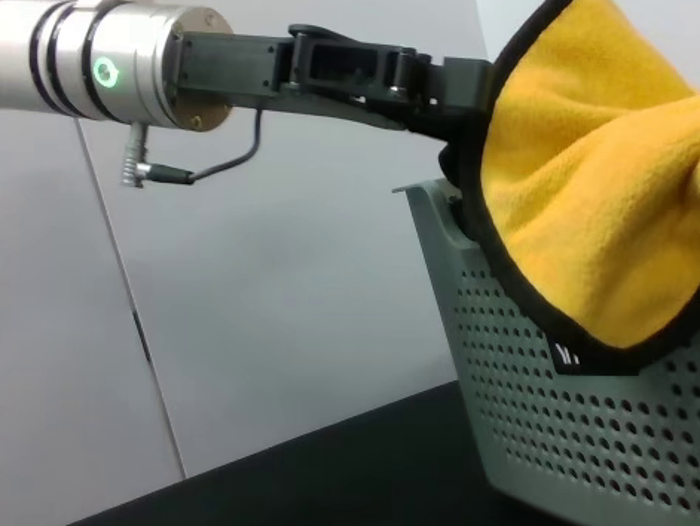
I need the actual distance from the spot at pixel 150,195 to the spot at pixel 268,119, not the on-screen one. Around 119 mm.
What's the distance from my viewpoint to the spot at pixel 150,195? Around 737 mm.
the spot at pixel 3,508 vs the spot at pixel 645,431, which is further away The spot at pixel 3,508.
For this image, determine the depth of the spot at pixel 372,272. Around 812 mm.
